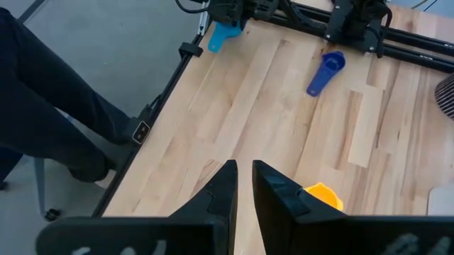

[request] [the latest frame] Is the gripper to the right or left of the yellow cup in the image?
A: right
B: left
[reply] B
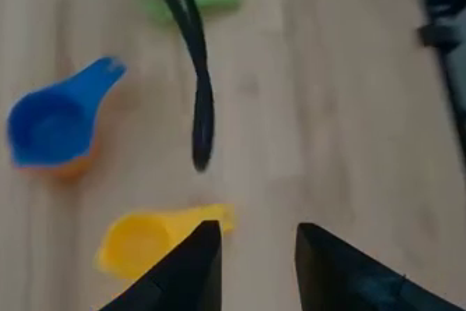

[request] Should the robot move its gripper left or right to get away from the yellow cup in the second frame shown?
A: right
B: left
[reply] A
